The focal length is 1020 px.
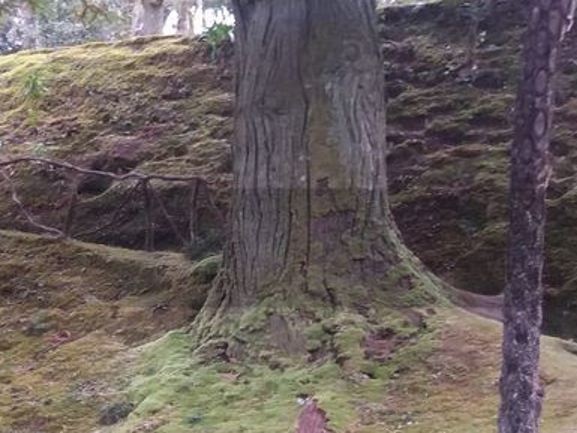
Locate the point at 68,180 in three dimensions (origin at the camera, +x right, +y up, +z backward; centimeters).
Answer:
(-231, 39, -1056)

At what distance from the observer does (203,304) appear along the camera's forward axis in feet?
26.4

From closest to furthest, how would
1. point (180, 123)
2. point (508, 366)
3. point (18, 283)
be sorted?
point (508, 366) < point (18, 283) < point (180, 123)

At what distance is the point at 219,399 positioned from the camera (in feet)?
22.3

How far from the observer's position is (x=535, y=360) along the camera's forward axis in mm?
4678

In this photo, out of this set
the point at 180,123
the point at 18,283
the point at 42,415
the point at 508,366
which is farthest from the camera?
the point at 180,123

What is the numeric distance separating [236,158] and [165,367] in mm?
1628

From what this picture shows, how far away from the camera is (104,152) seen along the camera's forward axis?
1076cm

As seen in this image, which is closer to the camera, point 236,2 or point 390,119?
point 236,2

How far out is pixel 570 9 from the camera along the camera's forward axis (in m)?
4.62

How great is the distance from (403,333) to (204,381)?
1.34 metres

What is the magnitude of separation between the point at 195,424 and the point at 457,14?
6.61 meters

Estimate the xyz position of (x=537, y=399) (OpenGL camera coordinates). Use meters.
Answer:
(1.00, -0.77, -4.65)

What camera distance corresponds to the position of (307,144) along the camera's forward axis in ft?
24.4

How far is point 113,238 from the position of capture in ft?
33.3

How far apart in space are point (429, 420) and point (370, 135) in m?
2.13

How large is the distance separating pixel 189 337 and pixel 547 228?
343cm

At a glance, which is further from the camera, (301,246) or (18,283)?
(18,283)

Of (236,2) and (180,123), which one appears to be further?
(180,123)

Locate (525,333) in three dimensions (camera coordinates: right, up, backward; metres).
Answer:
(0.95, -0.50, -4.64)

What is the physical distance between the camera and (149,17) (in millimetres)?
14615

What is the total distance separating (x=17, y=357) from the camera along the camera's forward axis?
26.3 ft

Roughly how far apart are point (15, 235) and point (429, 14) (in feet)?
17.0
